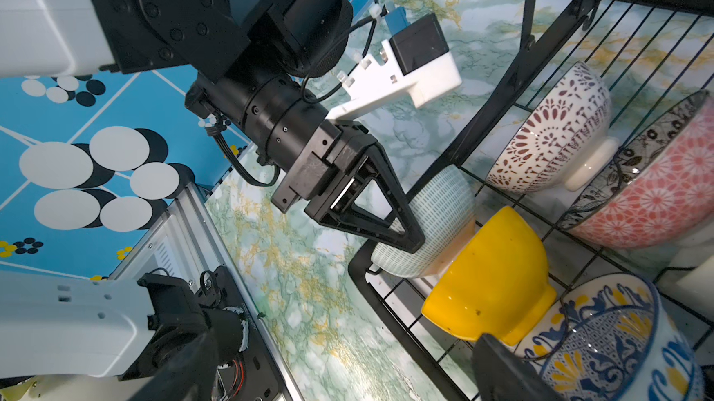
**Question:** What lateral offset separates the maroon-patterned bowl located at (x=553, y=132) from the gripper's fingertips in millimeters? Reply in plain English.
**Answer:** My estimate is 156 mm right.

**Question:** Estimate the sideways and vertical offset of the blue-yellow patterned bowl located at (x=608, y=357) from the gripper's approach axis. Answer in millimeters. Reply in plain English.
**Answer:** In the gripper's own frame, pointing the fingers straight at the blue-yellow patterned bowl located at (x=608, y=357) calls for a shift of 193 mm right and 98 mm down.

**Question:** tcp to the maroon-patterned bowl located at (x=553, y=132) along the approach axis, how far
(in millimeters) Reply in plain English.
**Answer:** About 136 mm.

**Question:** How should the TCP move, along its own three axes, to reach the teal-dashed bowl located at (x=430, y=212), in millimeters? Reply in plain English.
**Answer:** In the end effector's own frame, reaching the teal-dashed bowl located at (x=430, y=212) takes a move of 73 mm right, 23 mm down and 128 mm forward.

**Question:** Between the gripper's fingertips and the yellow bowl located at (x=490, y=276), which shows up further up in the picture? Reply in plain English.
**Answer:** In the picture, the yellow bowl located at (x=490, y=276) appears further up.

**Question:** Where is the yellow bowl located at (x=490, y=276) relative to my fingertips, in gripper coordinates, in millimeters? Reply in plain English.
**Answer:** The hand-frame displacement from the fingertips to the yellow bowl located at (x=490, y=276) is 103 mm right, 43 mm down and 83 mm forward.

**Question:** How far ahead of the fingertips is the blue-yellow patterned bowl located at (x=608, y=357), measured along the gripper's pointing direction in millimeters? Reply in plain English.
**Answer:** Something like 66 mm.

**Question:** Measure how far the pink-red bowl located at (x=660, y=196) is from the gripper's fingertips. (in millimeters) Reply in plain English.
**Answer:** About 211 mm from the pink-red bowl located at (x=660, y=196).

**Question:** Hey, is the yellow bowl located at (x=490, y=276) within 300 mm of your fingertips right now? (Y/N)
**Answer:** Y

